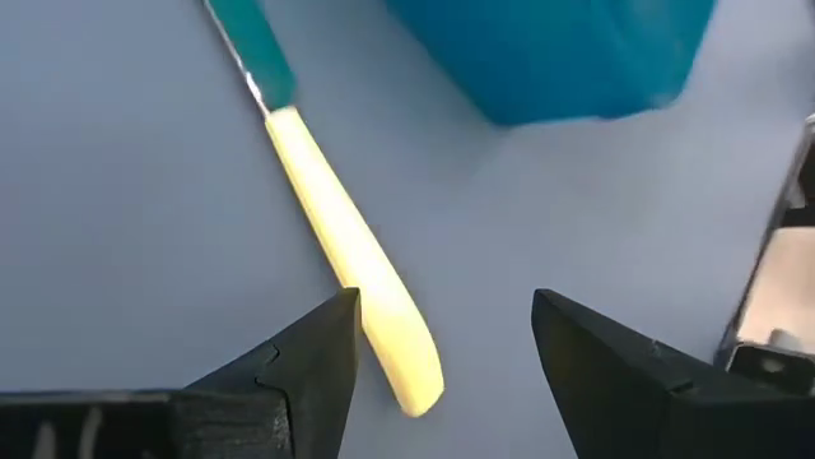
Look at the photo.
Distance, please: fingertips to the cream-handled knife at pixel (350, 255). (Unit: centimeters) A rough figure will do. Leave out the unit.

3

